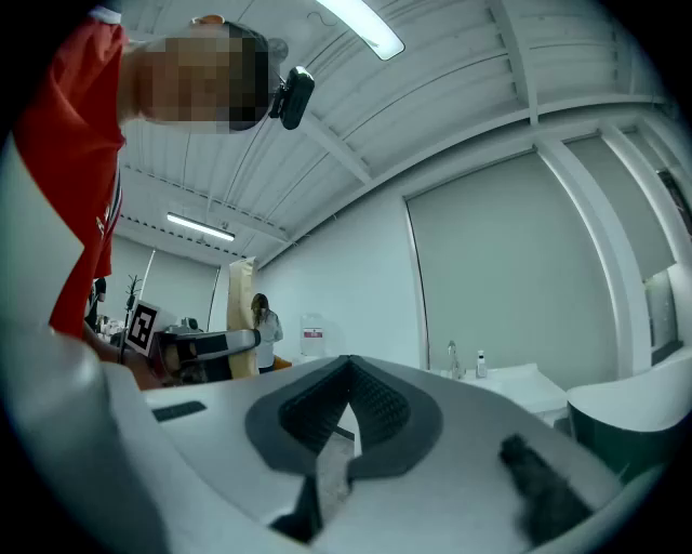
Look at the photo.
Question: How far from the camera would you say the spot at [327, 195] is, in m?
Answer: That's 2.111m.

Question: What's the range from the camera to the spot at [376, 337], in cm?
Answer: The spot at [376, 337] sits about 138.5cm away.

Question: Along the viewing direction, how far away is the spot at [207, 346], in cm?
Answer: It's about 15.0cm away.

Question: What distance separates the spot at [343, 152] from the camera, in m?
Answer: It's about 1.349m away.

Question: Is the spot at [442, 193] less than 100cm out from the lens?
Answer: no

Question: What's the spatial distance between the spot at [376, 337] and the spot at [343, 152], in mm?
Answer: 1758mm

